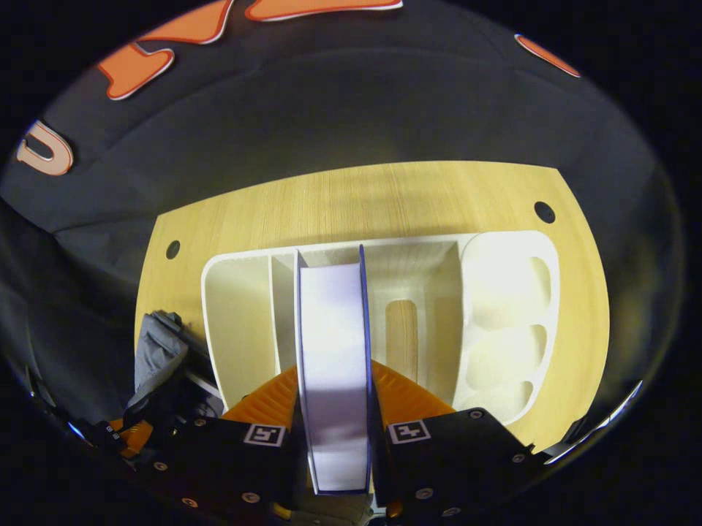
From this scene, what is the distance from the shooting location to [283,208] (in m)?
0.445

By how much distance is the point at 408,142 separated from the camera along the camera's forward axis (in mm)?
346

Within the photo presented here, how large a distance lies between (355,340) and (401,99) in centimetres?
33.1

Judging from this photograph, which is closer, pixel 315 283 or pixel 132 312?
pixel 315 283

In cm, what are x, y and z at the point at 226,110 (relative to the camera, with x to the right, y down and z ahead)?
(-16.5, -24.5, 22.5)

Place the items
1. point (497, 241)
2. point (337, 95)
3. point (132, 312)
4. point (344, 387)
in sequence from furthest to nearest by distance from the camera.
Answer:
point (132, 312)
point (337, 95)
point (497, 241)
point (344, 387)

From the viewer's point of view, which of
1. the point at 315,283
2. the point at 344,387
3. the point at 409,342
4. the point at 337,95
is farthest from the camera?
the point at 409,342

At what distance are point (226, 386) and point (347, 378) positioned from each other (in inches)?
8.18

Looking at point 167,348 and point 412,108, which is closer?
point 412,108

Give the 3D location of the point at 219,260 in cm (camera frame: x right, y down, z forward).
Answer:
(-13.2, -0.4, 21.0)

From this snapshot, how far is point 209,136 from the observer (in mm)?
271

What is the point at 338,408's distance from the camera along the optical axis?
3.95 inches

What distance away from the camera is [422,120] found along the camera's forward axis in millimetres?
285

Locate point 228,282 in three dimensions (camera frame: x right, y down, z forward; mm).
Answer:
(-141, 25, 245)

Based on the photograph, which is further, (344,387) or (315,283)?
(315,283)

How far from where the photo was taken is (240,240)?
0.439 metres

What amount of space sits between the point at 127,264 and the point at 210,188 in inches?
16.54

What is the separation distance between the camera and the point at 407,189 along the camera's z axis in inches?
16.37

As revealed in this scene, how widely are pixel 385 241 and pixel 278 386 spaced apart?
0.461 feet

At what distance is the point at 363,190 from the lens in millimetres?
429

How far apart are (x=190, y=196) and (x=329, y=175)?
0.345 meters

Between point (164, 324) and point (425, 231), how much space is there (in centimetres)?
55.3

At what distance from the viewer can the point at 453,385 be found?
0.171 meters
